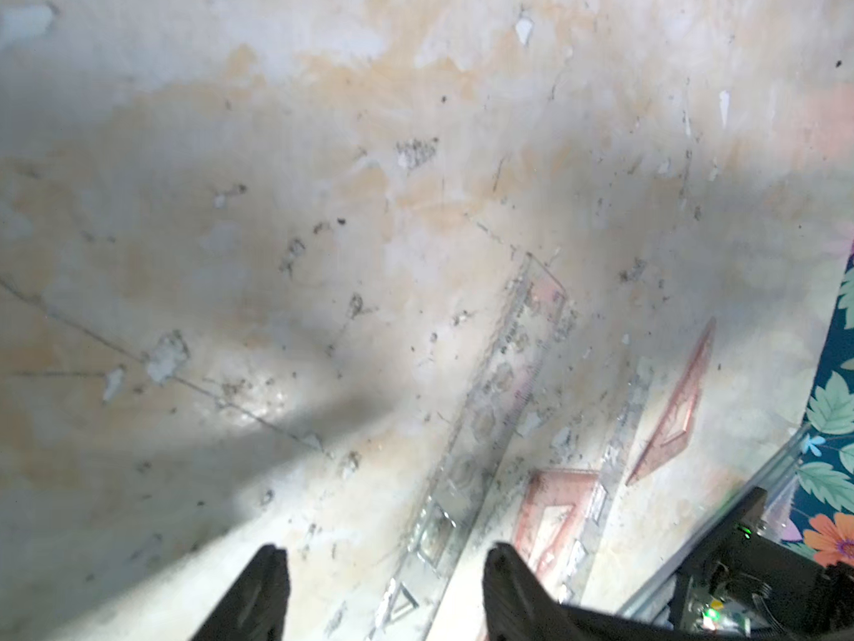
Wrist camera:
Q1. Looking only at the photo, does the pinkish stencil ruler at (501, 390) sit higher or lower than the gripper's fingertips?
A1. higher

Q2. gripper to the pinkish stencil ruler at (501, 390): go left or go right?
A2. right

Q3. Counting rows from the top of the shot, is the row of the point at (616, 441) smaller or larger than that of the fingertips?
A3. smaller

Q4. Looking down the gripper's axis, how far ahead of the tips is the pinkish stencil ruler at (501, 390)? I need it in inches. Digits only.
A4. 2.7

